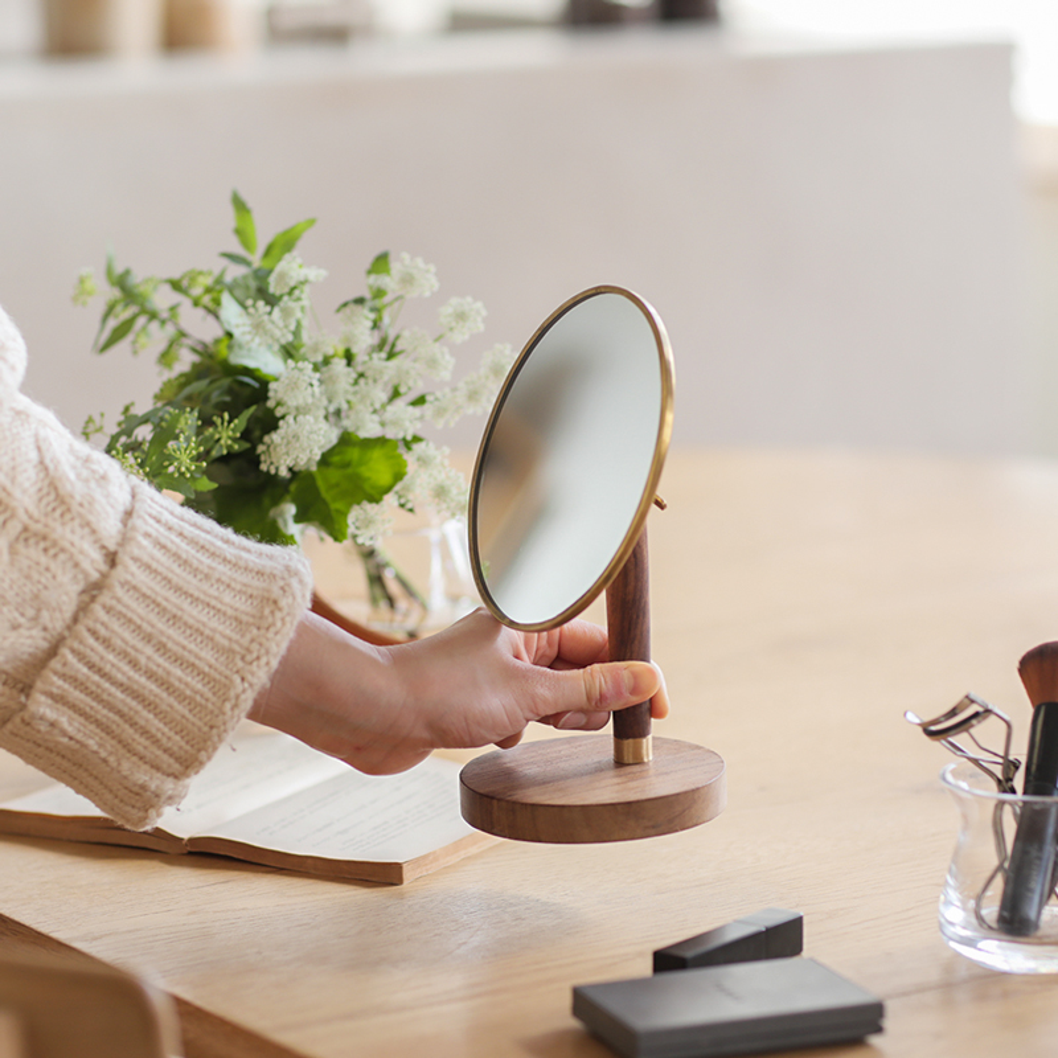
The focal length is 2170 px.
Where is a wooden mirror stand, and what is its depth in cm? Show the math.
Location: (601, 762)
Opposite edges: (540, 839), (646, 532)
Apparent size = sqrt((646 - 540)^2 + (839 - 532)^2) = 325 px
Actual size ≈ 15.2 cm
Depth = focal length * actual size / apparent size = 2170 * 15.2 / 325 = 101.5 cm
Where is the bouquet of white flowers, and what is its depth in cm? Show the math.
Location: (292, 390)
Opposite edges: (98, 351), (487, 410)
Apparent size = sqrt((487 - 98)^2 + (410 - 351)^2) = 393 px
Actual size ≈ 21.7 cm
Depth = focal length * actual size / apparent size = 2170 * 21.7 / 393 = 119.8 cm
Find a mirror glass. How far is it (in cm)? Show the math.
Location: (570, 459)
Opposite edges: (517, 626), (626, 290)
Apparent size = sqrt((626 - 517)^2 + (626 - 290)^2) = 353 px
Actual size ≈ 16.8 cm
Depth = focal length * actual size / apparent size = 2170 * 16.8 / 353 = 103.3 cm
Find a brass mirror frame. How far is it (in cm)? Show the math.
Location: (646, 491)
Opposite edges: (524, 631), (632, 292)
Apparent size = sqrt((632 - 524)^2 + (631 - 292)^2) = 356 px
Actual size ≈ 16.0 cm
Depth = focal length * actual size / apparent size = 2170 * 16.0 / 356 = 97.5 cm
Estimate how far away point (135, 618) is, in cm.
97.8
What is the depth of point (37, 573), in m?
0.962
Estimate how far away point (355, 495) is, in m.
1.164
